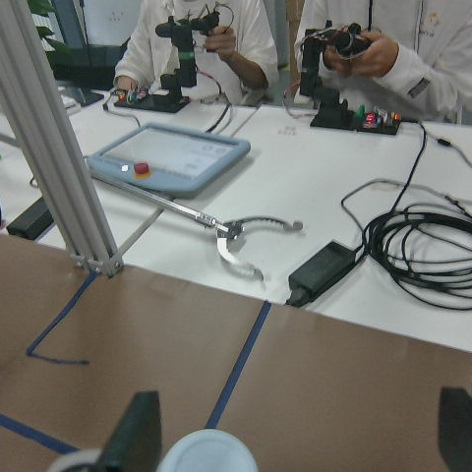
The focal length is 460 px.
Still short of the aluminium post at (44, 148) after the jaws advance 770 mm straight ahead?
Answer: nope
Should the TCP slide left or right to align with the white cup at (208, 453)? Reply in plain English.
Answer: Should be left.
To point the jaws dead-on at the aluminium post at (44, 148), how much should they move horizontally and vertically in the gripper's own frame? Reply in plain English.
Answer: The move is 249 mm left and 114 mm up.
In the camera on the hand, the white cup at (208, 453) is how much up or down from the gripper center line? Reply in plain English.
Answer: Should be 78 mm down.
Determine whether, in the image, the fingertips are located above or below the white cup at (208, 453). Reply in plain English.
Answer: The fingertips appear above the white cup at (208, 453) in the image.
